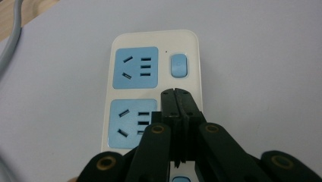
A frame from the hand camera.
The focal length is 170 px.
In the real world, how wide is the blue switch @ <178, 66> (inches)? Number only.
0.5
